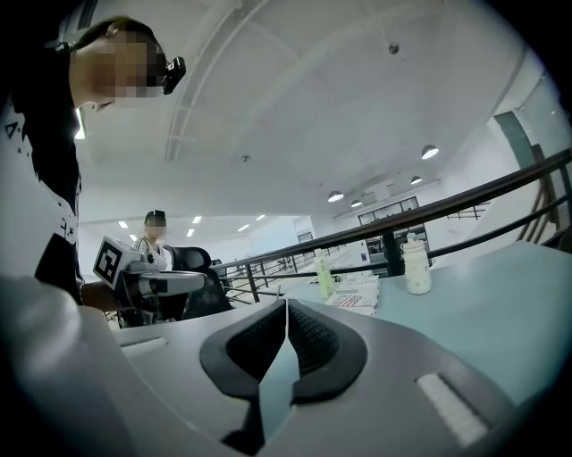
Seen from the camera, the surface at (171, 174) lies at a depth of 2.3 m.
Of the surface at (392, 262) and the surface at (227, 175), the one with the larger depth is the surface at (227, 175).
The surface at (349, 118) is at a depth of 2.5 m.
